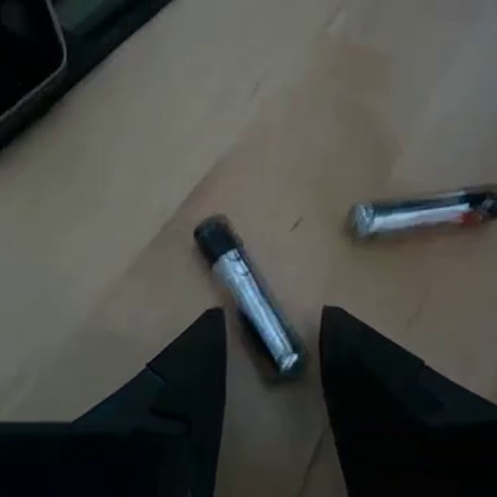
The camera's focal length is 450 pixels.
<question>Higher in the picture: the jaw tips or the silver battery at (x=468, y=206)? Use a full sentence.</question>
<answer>The silver battery at (x=468, y=206) is higher in the picture.</answer>
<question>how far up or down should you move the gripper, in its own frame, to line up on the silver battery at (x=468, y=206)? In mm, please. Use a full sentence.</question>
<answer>The up/down offset of the silver battery at (x=468, y=206) from the tool axis, in the gripper's own frame, is 23 mm up.</answer>
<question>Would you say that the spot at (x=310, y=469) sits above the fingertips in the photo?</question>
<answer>No.</answer>
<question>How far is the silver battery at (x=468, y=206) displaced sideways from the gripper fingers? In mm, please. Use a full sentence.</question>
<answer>Taken left-right from the claw, the silver battery at (x=468, y=206) is located 59 mm right.</answer>
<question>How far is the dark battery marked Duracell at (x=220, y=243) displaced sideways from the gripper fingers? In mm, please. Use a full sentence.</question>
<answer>Taken left-right from the claw, the dark battery marked Duracell at (x=220, y=243) is located 10 mm left.</answer>
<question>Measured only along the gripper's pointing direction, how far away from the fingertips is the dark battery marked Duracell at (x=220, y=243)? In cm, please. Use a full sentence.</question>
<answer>The forward offset of the dark battery marked Duracell at (x=220, y=243) from the gripper's fingertips along the gripper's axis is 1.4 cm.</answer>
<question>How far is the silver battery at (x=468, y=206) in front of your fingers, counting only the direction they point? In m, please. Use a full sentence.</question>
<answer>In the pointing direction, the distance still to close between the jaws and the silver battery at (x=468, y=206) is 0.025 m.</answer>
